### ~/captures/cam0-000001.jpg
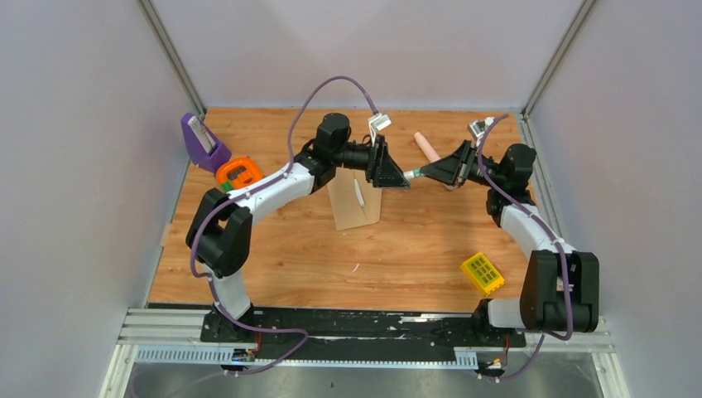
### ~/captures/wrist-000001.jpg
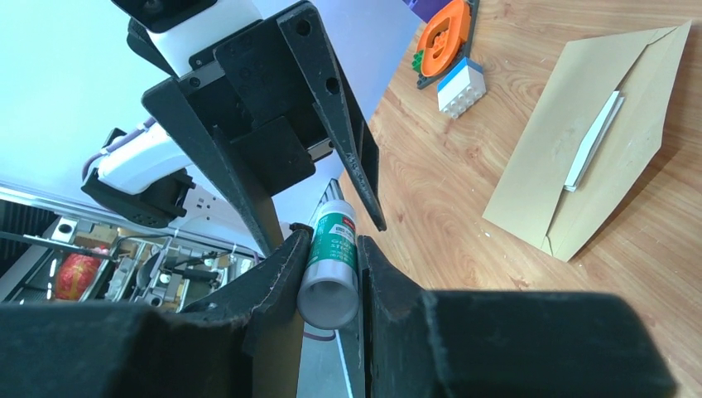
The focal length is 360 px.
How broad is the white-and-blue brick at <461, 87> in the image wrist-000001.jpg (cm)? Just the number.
8.6

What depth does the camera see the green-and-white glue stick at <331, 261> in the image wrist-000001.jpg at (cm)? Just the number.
11.6

